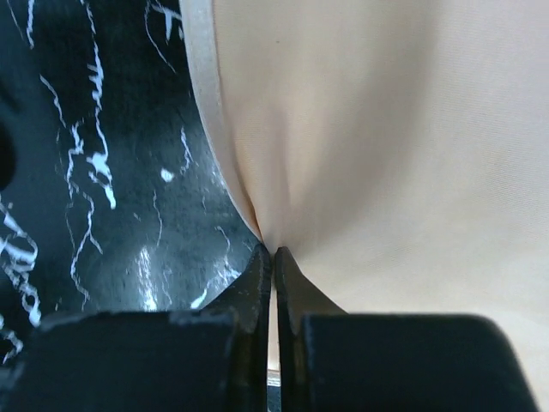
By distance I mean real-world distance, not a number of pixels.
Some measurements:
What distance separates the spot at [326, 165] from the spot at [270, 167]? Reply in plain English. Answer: The direct distance between the spot at [326, 165] and the spot at [270, 167] works out to 0.8 inches.
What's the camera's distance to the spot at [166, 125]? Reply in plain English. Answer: From the lens, the spot at [166, 125] is about 5.2 inches away.
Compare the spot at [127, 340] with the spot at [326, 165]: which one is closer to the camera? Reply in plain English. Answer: Of the two, the spot at [127, 340] and the spot at [326, 165], the one nearest the camera is the spot at [127, 340].
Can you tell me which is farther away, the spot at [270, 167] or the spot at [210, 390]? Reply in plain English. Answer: Depth comparison of the spot at [270, 167] and the spot at [210, 390]: the farther is the spot at [270, 167].
